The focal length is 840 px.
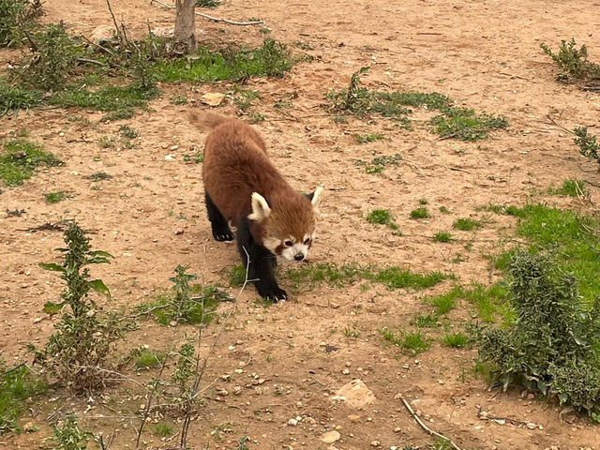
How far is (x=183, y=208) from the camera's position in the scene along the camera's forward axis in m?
8.38

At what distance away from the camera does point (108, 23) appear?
1290 centimetres

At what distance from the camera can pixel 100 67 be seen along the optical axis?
446 inches

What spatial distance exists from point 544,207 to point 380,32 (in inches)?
243

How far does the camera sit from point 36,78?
10695 millimetres

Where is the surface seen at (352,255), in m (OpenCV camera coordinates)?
(0.48, 0.27, 7.54)

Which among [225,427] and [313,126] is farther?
[313,126]

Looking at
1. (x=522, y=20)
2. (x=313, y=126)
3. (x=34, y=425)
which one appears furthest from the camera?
(x=522, y=20)

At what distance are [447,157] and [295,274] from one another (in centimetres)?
300

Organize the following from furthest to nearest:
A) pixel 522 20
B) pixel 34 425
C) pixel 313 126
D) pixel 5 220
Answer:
pixel 522 20, pixel 313 126, pixel 5 220, pixel 34 425

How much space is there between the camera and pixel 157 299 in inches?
263

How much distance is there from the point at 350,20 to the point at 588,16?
4181 millimetres

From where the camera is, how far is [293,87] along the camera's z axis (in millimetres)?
11164

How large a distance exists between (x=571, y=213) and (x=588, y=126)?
2555 mm

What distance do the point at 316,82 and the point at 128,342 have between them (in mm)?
6041

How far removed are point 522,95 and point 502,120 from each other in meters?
1.10

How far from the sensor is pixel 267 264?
693cm

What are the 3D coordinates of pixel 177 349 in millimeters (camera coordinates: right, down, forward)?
(-888, 902, 6070)

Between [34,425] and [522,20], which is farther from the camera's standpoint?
[522,20]

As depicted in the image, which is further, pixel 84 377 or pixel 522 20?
pixel 522 20

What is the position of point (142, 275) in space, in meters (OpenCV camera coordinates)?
(-1.33, 0.43, 7.09)

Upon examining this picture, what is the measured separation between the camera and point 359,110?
10477 millimetres

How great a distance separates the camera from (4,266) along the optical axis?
277 inches
